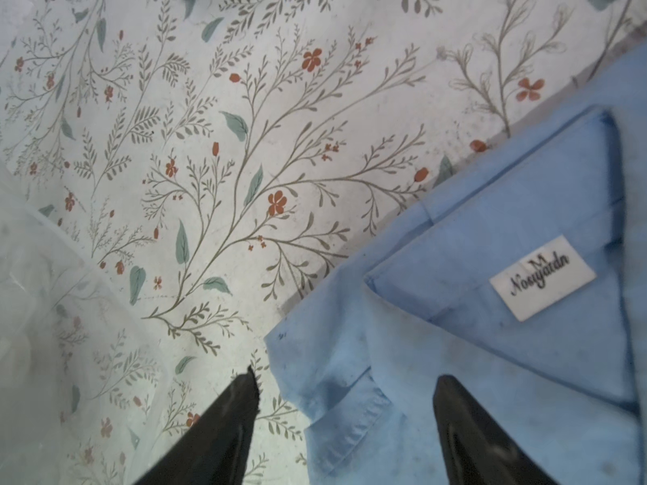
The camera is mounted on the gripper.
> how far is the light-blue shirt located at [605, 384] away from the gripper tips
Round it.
approximately 10 centimeters
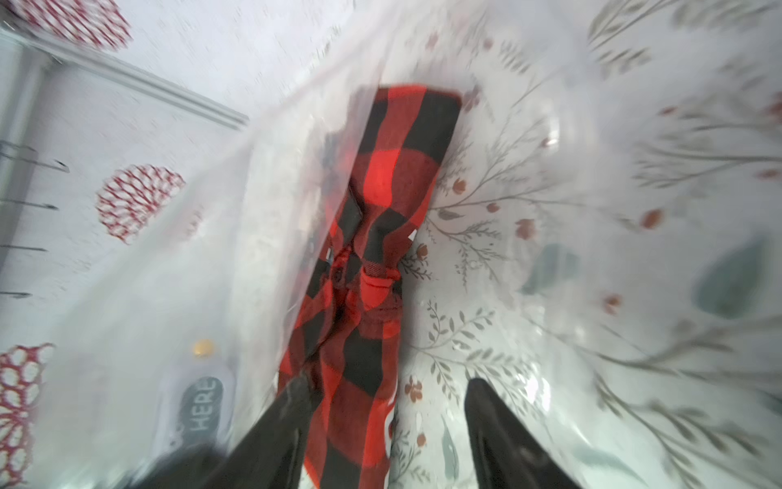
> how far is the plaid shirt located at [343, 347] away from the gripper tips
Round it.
approximately 11 centimeters
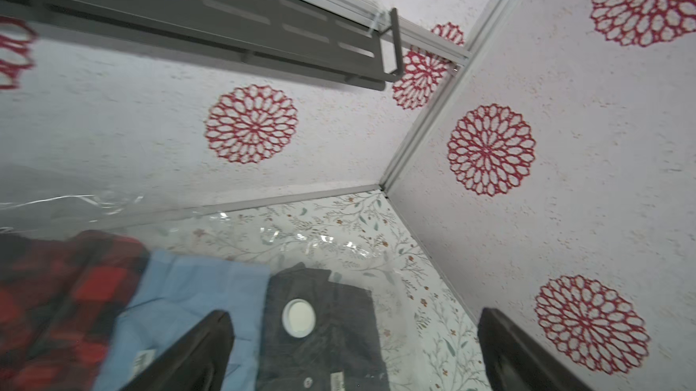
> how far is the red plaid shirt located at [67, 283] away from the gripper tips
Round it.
approximately 44 centimeters
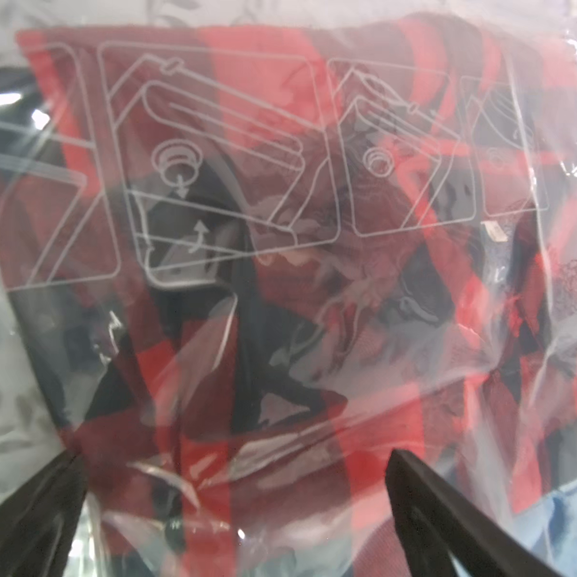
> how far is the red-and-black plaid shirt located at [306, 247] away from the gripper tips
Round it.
approximately 7 centimeters
